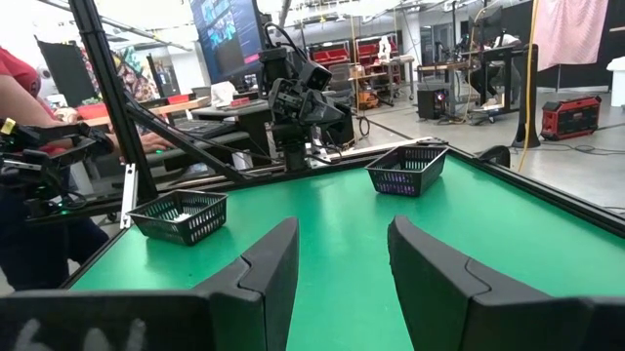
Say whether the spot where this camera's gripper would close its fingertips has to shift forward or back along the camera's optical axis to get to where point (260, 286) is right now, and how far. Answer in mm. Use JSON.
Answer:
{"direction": "back", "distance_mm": 47}

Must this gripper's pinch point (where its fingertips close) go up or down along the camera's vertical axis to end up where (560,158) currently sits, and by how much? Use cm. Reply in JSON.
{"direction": "up", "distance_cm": 17.2}

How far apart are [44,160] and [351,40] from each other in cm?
499.6

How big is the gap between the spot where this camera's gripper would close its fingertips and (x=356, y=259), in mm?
368

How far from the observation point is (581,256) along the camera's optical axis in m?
0.388

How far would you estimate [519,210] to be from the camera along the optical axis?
51.4cm

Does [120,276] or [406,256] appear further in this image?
[120,276]

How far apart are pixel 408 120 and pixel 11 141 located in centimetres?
404.4

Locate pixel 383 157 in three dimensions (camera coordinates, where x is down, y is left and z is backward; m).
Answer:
(-0.044, -0.154, -0.724)

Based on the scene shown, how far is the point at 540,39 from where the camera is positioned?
3922mm

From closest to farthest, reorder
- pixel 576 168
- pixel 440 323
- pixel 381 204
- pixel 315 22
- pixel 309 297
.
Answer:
pixel 440 323
pixel 309 297
pixel 381 204
pixel 576 168
pixel 315 22

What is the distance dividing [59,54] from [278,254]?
2.613m

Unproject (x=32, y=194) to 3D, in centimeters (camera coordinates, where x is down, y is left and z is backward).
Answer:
(4.0, 63.6, -70.8)

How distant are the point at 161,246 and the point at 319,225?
11.64 inches

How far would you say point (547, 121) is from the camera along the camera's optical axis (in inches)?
127.18

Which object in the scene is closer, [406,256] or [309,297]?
[406,256]

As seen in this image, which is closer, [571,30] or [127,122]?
[127,122]

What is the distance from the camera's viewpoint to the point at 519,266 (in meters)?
0.392

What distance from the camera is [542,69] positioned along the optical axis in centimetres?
412.4

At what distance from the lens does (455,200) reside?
582 millimetres

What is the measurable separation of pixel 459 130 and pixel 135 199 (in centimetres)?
352.7

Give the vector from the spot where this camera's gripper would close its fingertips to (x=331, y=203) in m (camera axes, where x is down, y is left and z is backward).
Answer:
(0.036, -0.022, -0.540)

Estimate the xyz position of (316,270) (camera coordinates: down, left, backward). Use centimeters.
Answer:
(13.3, -0.2, -45.1)

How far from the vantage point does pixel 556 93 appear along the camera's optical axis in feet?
13.396

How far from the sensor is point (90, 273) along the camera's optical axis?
1.745ft

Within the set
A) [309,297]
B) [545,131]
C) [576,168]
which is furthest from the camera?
[545,131]

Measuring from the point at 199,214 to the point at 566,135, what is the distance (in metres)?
3.850
